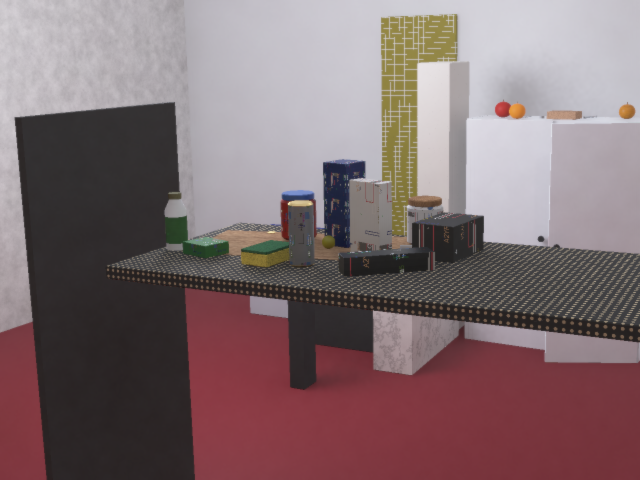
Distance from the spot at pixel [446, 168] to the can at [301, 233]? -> 2.2 m
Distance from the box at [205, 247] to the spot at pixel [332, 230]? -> 0.3 m
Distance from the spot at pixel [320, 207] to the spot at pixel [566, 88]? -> 1.5 m
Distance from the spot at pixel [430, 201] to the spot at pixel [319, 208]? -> 3.1 m
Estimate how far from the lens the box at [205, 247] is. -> 2.0 m
